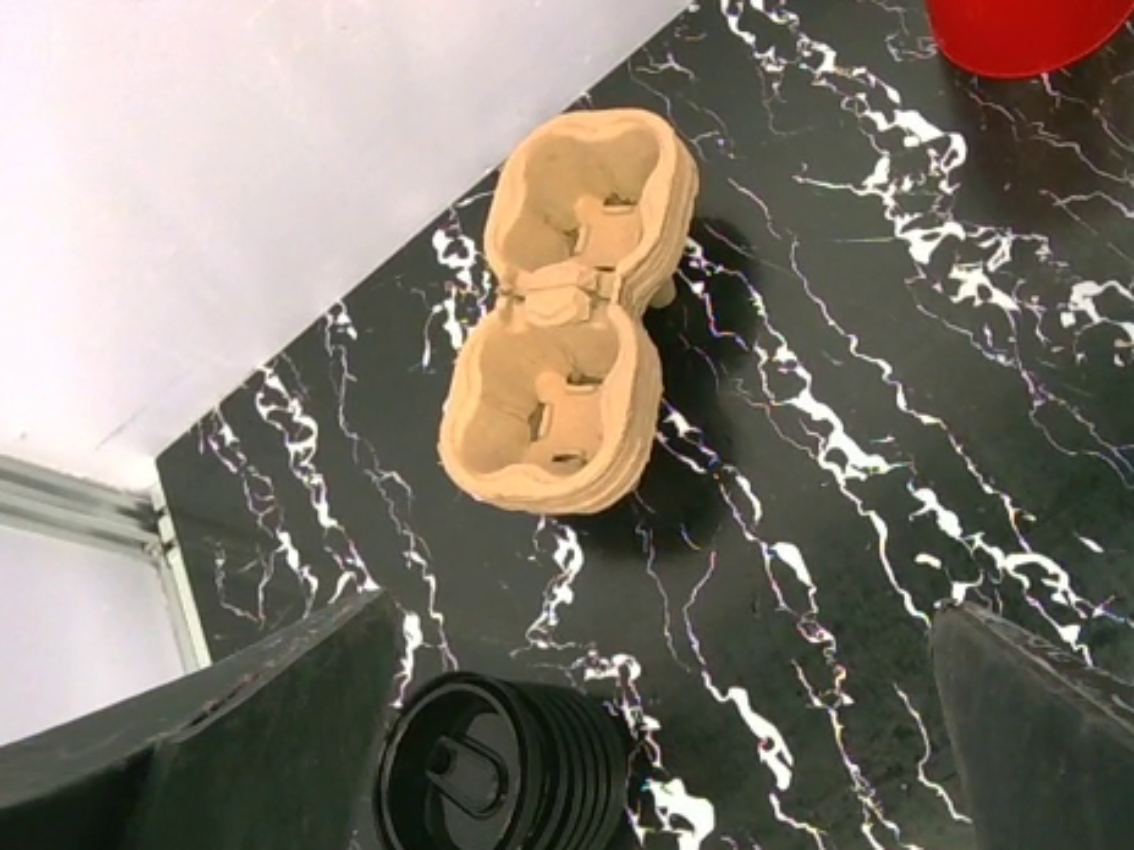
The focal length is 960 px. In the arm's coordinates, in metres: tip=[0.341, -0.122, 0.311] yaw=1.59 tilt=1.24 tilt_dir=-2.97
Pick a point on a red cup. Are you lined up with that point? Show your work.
Red cup: at (1020, 20)
Where the gripper would land, going straight down: (945, 759)
Error right in the picture: about 0.070 m
Error up in the picture: about 0.336 m
Picture right, in the arm's axes = (cos(yaw), sin(yaw)) = (cos(1.59), sin(1.59)) = (-0.019, 1.000)
Picture up, in the arm's axes = (-sin(yaw), cos(yaw)) = (-1.000, -0.019)
Move = error right * picture right + error up * picture up = 0.070 * (-0.019, 1.000) + 0.336 * (-1.000, -0.019) = (-0.337, 0.064) m
New position = tip + move = (0.341, -0.122) + (-0.337, 0.064) = (0.004, -0.058) m
Length of the move = sqrt((-0.337)^2 + 0.064^2) = 0.343 m
Lined up (within 0.02 m)? 0.343 >= 0.02, so no
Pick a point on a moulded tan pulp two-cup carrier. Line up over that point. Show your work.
Moulded tan pulp two-cup carrier: at (558, 379)
Where the gripper would land, going straight down: (945, 759)
Error right in the picture: about -0.181 m
Error up in the picture: about 0.199 m
Picture right, in the arm's axes = (cos(yaw), sin(yaw)) = (cos(1.59), sin(1.59)) = (-0.019, 1.000)
Picture up, in the arm's axes = (-sin(yaw), cos(yaw)) = (-1.000, -0.019)
Move = error right * picture right + error up * picture up = -0.181 * (-0.019, 1.000) + 0.199 * (-1.000, -0.019) = (-0.196, -0.185) m
New position = tip + move = (0.341, -0.122) + (-0.196, -0.185) = (0.145, -0.307) m
Length of the move = sqrt((-0.196)^2 + (-0.185)^2) = 0.270 m
Lined up before moving (within 0.02 m)? 0.270 >= 0.02, so no
